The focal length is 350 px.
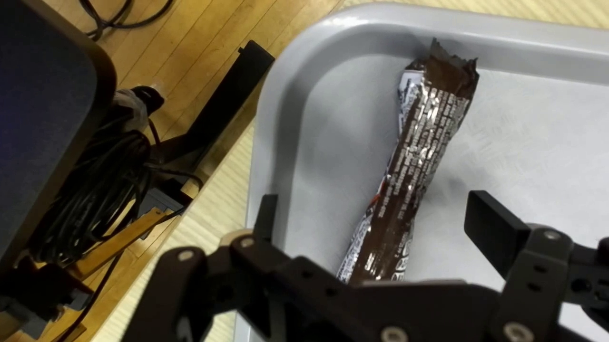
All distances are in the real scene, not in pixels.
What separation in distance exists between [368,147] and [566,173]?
0.098 meters

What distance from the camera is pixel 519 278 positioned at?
3.39 inches

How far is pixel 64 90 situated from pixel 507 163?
219mm

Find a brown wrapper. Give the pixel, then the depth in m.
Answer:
(423, 128), 0.142 m

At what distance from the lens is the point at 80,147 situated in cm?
18.0

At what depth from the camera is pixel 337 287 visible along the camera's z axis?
8.4 centimetres

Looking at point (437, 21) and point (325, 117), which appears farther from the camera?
point (325, 117)

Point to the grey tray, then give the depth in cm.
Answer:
(537, 138), 17.0 cm

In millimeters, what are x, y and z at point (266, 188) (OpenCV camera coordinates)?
(-21, 11, 174)

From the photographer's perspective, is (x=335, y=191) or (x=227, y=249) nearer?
(x=227, y=249)

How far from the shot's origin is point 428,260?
19.1 centimetres

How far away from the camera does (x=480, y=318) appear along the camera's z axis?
81 mm

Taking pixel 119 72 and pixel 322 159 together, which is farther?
pixel 119 72

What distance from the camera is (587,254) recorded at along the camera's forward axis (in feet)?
0.368

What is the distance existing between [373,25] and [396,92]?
3.5cm

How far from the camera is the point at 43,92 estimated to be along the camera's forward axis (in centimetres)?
16.7

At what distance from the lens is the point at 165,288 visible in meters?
0.091

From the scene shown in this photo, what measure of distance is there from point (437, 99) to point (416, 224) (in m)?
0.075

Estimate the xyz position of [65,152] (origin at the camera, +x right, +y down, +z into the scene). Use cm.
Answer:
(-12.2, -0.7, 17.5)
